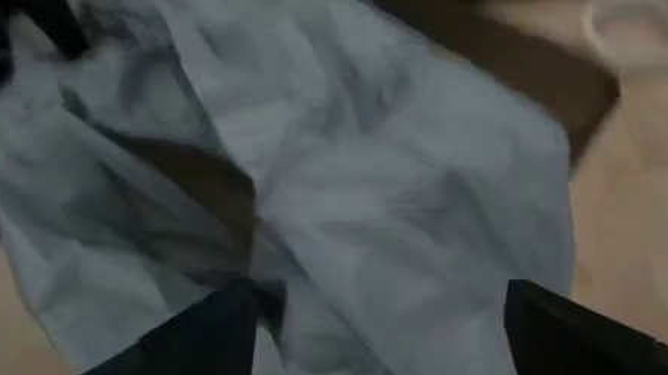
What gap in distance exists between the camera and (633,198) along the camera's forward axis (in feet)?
1.327

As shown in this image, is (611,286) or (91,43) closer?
(91,43)

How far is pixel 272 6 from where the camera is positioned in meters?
0.207

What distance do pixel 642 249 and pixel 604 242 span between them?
27 mm

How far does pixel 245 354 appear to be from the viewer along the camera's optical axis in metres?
0.092

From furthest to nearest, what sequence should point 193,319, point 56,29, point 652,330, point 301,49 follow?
point 652,330 → point 56,29 → point 301,49 → point 193,319

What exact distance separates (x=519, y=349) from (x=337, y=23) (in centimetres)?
14.8

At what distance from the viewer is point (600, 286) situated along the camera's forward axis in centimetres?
36.8

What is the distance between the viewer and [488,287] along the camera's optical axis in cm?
15.1

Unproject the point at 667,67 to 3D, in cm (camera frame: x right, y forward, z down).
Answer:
(31.6, 47.5, -11.3)

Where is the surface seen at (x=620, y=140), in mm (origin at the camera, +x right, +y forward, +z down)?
(252, 438, -41)

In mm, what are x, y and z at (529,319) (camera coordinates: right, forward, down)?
(36, 89, 24)

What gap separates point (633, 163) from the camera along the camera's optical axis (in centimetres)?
42.3

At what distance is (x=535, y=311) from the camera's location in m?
0.087

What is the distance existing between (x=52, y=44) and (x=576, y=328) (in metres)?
0.271

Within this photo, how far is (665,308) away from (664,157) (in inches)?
5.49

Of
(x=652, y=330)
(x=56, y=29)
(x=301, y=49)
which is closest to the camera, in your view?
(x=301, y=49)

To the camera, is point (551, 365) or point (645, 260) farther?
point (645, 260)

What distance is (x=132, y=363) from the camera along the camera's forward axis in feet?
0.219

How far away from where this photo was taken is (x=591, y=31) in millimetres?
493

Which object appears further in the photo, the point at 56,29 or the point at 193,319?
the point at 56,29

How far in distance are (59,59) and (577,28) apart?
1.604 feet

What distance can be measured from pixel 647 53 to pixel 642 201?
0.516 ft
